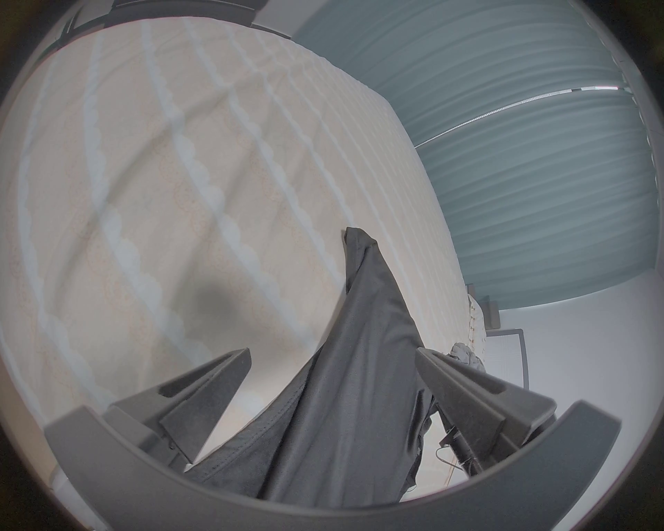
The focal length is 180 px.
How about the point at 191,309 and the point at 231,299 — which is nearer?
the point at 191,309

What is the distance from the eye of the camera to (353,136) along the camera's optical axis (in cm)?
31.9

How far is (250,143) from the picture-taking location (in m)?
0.152

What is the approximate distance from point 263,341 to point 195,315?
0.184ft

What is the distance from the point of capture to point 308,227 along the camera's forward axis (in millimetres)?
189

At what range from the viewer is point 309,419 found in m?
0.130

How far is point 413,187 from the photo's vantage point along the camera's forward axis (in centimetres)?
56.6

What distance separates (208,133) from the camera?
0.121 meters

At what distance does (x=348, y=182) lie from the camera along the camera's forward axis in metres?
0.260

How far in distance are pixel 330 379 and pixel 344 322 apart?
5.9 centimetres

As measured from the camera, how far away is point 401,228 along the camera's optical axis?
377 millimetres

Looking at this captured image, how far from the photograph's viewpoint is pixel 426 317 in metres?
0.394

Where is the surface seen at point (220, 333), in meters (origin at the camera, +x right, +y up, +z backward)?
(-0.080, -0.050, -0.112)

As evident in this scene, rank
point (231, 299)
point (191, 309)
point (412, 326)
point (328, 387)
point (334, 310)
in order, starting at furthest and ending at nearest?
point (412, 326) > point (334, 310) > point (328, 387) > point (231, 299) > point (191, 309)

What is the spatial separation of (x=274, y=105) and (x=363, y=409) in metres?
0.413

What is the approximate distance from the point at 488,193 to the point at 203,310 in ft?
5.366

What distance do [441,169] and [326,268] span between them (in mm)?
1435

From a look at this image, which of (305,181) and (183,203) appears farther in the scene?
(305,181)

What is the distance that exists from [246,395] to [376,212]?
0.311 meters

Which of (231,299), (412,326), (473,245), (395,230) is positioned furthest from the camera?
(473,245)

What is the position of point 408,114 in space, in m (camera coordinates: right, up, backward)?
(0.566, 1.102, -1.006)

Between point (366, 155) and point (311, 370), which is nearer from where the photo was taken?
point (311, 370)

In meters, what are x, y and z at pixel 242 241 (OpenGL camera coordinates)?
(-0.072, 0.019, -0.137)
